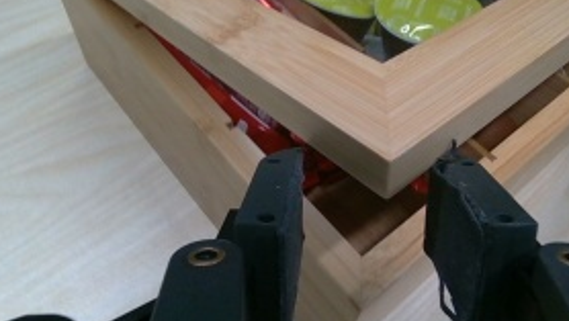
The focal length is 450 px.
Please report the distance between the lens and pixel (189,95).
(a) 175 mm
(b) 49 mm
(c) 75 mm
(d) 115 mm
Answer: a
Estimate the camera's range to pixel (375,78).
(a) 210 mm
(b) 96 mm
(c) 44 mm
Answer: b
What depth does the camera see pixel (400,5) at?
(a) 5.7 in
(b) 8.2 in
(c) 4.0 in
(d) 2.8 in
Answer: b
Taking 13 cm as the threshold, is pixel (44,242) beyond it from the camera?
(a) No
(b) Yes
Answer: b
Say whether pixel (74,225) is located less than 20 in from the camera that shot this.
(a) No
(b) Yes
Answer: b
